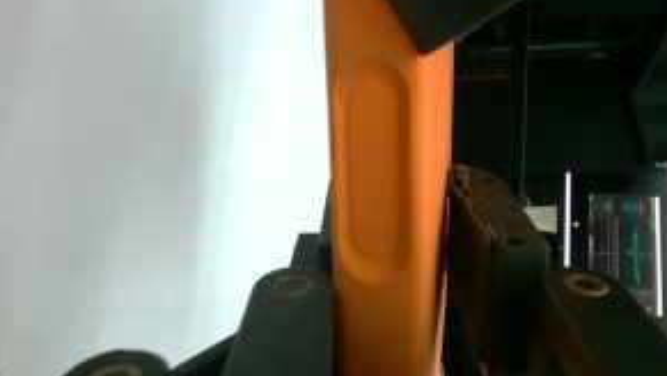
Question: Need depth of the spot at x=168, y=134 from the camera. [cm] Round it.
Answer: The camera is 19 cm from the spot at x=168, y=134.

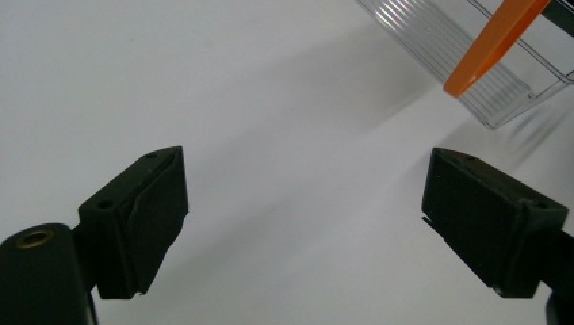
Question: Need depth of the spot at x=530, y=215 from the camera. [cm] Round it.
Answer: The camera is 7 cm from the spot at x=530, y=215.

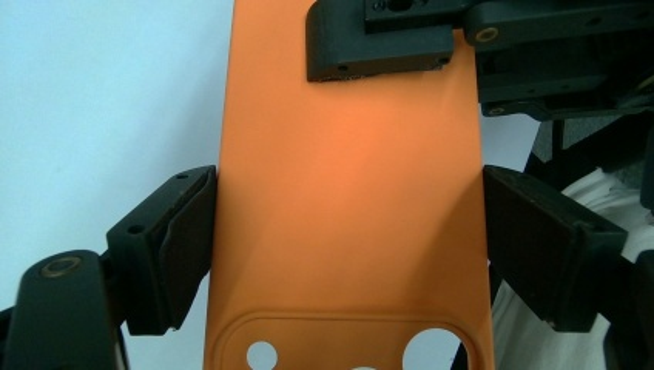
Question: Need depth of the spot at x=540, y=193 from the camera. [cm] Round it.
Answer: The camera is 8 cm from the spot at x=540, y=193.

